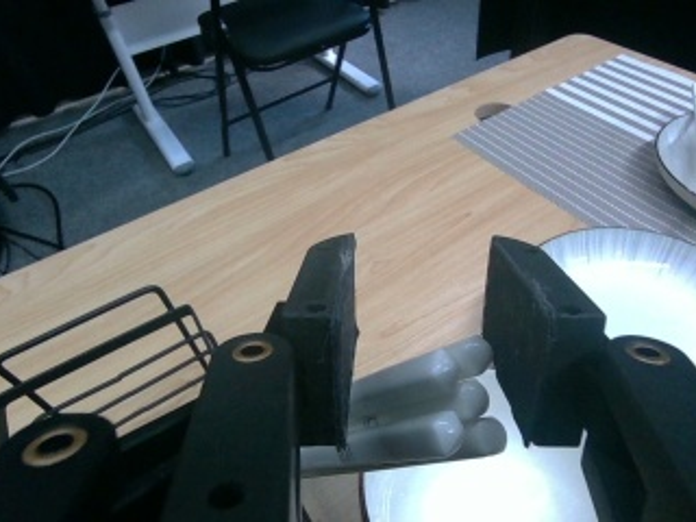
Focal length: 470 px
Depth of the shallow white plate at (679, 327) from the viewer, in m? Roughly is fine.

Looks like 0.31 m.

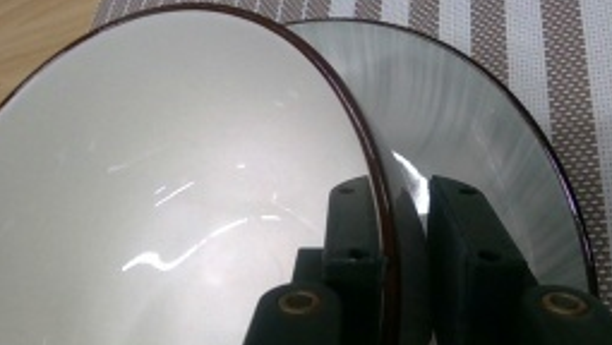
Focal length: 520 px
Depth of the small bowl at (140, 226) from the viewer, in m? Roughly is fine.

Looks like 0.19 m.

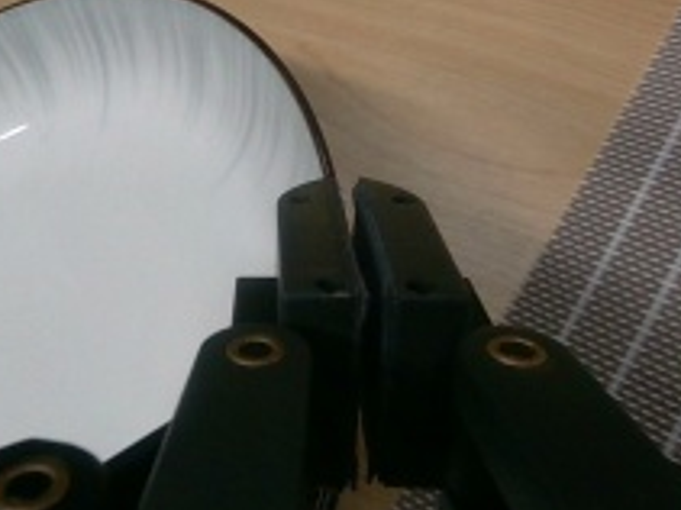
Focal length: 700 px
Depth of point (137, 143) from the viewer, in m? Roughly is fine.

Looks like 0.18 m.

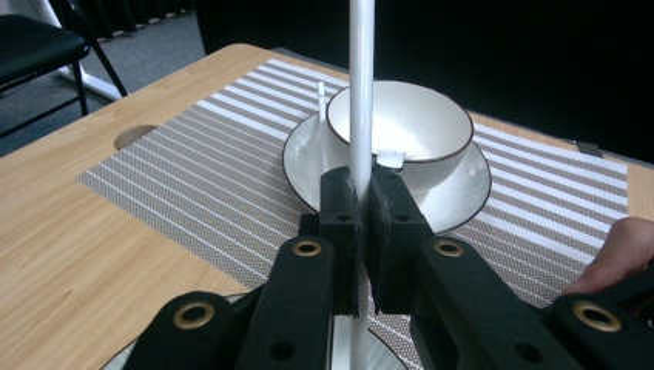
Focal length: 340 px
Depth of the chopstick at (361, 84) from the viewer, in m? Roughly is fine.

Looks like 0.10 m.

